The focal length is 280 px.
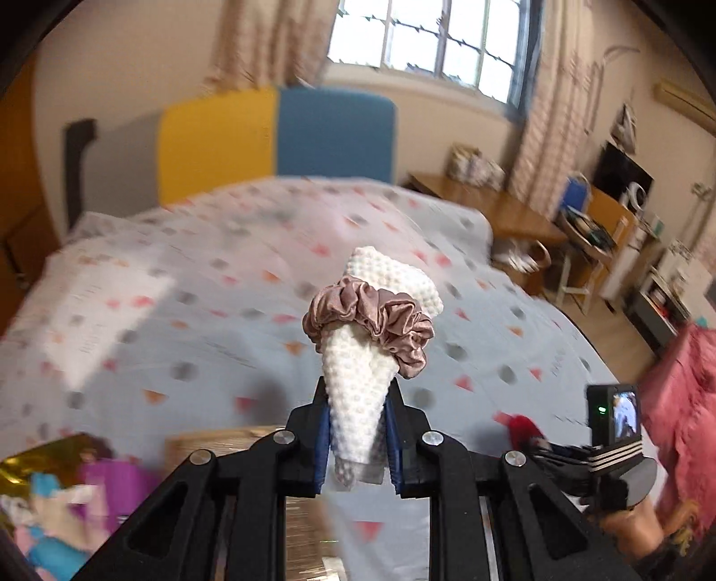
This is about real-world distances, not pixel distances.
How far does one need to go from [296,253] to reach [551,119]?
1.332 m

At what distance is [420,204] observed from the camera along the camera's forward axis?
0.666 meters

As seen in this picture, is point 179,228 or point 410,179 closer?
point 179,228

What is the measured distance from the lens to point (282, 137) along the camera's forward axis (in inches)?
26.49

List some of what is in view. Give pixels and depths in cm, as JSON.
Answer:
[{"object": "patterned tablecloth", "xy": [201, 322], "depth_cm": 38.9}, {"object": "rolled white waffle cloth", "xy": [358, 362], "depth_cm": 11.6}, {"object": "pink-brown satin scrunchie", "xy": [371, 317], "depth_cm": 12.0}, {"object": "box", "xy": [215, 447], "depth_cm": 16.8}, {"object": "red sock", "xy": [522, 425], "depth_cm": 29.5}]

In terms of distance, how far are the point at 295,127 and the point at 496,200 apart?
2.788ft

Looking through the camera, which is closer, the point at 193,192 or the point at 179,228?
the point at 179,228

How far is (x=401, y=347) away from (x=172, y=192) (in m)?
0.888

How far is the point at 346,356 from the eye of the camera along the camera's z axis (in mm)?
117

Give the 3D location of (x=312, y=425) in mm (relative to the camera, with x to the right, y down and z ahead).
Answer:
(-15, 38, 87)

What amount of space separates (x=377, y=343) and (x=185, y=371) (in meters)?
0.317

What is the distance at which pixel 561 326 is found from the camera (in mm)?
474

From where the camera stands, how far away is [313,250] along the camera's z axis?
499 millimetres

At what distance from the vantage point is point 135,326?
1.154ft

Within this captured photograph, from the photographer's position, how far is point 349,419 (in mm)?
99

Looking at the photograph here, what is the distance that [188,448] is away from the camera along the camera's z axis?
16.3cm

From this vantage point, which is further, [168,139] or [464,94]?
[464,94]

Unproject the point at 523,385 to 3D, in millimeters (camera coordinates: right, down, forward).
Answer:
(262, 114, 362)
